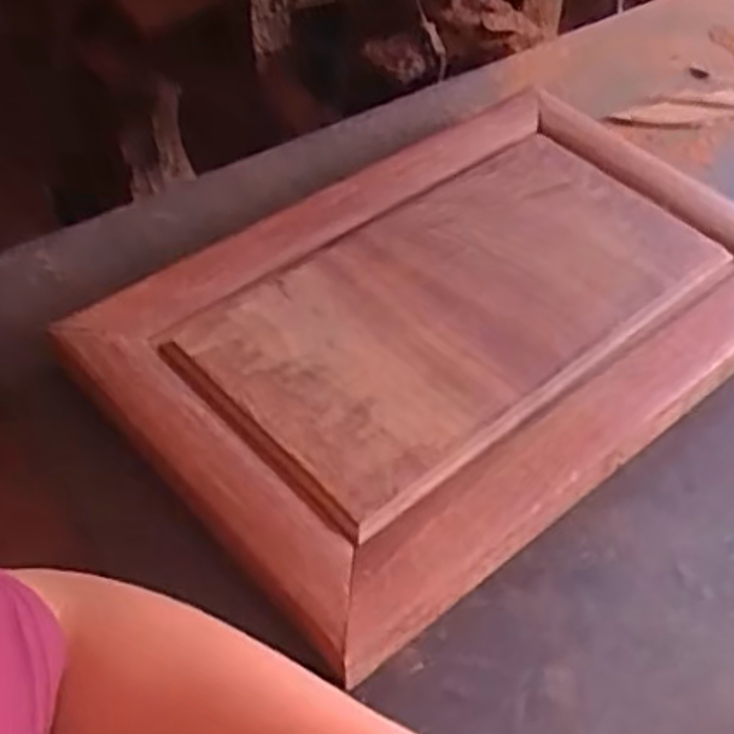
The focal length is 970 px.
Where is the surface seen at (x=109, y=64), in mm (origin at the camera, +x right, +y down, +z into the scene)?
(-338, -399, 1304)

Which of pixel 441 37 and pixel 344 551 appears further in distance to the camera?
pixel 441 37

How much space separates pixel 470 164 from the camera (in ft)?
1.969

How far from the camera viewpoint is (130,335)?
0.512 meters

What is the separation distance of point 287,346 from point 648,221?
233 millimetres

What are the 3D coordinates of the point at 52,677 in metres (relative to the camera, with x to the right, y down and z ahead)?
(-0.110, 0.109, 0.353)

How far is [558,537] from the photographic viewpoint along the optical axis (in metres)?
0.465

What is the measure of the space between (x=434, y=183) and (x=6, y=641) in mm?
360

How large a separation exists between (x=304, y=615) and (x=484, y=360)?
162 millimetres

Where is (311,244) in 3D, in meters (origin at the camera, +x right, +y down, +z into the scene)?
(-0.031, -0.070, 0.558)

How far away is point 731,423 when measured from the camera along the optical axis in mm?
511

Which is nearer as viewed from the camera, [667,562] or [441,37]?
[667,562]

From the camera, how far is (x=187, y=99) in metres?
1.194

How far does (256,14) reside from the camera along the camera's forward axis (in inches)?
35.43

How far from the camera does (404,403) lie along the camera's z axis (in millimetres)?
476

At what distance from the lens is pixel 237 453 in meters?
0.461

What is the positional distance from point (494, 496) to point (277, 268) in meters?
0.187

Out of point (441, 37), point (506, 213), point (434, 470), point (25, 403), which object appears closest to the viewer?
point (434, 470)

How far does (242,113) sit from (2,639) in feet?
2.865

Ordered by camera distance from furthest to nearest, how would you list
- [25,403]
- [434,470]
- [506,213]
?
[25,403] > [506,213] > [434,470]

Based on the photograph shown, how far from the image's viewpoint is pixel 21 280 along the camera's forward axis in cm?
58.6

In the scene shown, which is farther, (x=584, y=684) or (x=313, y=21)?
(x=313, y=21)

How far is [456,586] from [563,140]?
0.328 meters
